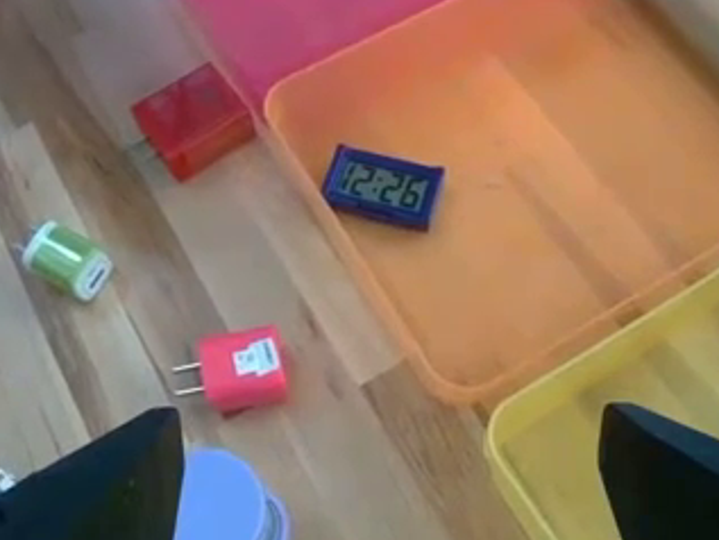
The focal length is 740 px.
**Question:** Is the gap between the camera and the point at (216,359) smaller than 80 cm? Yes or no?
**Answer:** yes

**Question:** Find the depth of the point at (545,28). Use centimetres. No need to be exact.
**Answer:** Estimated at 46 cm.

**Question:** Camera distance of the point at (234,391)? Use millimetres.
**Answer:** 346 mm or so.

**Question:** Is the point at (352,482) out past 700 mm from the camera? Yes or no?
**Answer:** no

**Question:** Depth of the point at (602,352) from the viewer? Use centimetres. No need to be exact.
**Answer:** The point at (602,352) sits about 33 cm away.

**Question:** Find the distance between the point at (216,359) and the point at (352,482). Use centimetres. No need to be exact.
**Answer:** Best guess: 9 cm.

